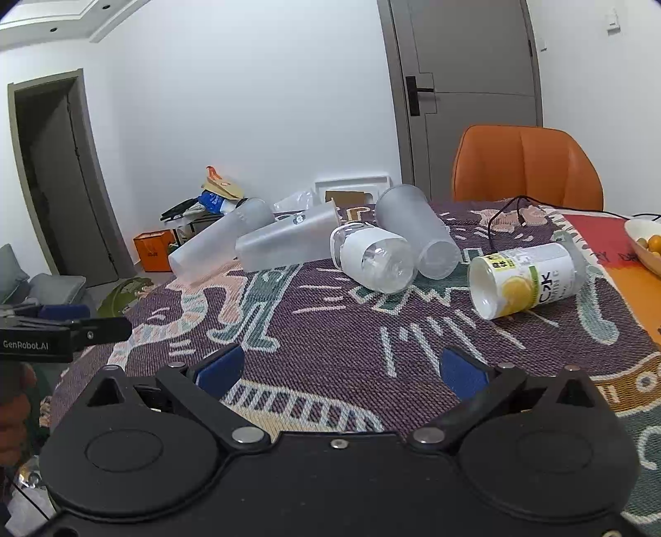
- depth from camera for point x=161, y=334
Answer in a sentence.
- Seen from the camera, point x=161, y=334 lies at a depth of 13.4 inches.
- I want to know how far the lemon-label cup at x=527, y=279 is from the camera. Answer in a sentence.
- The lemon-label cup at x=527, y=279 is at a depth of 9.7 inches.
- depth check: point x=500, y=485 vs point x=386, y=29, which is farther
Answer in a sentence.
- Looking at point x=500, y=485 and point x=386, y=29, the one further back is point x=386, y=29.
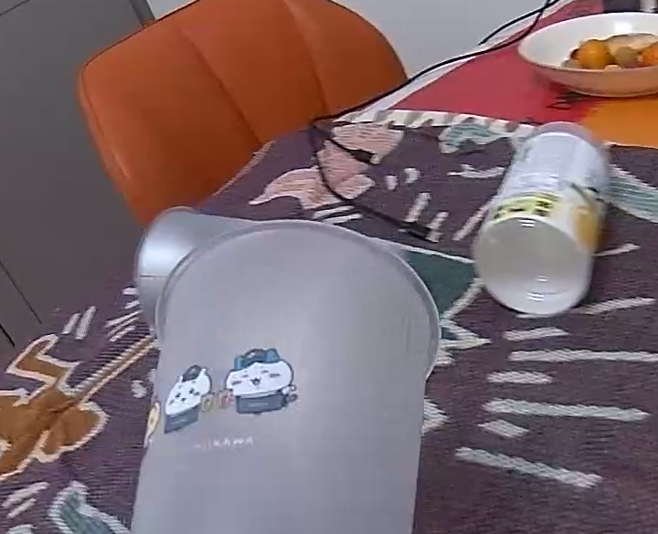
- depth from camera for the patterned cloth at x=644, y=457
Answer in a sentence.
- Seen from the camera, the patterned cloth at x=644, y=457 lies at a depth of 10.4 inches.
- I want to know how far the frosted cup at x=279, y=457 is from the camera. Answer in a sentence.
- The frosted cup at x=279, y=457 is at a depth of 5.1 inches.
- depth check: point x=244, y=147 vs point x=354, y=202, which is farther
Answer in a sentence.
- Looking at point x=244, y=147 and point x=354, y=202, the one further back is point x=244, y=147.
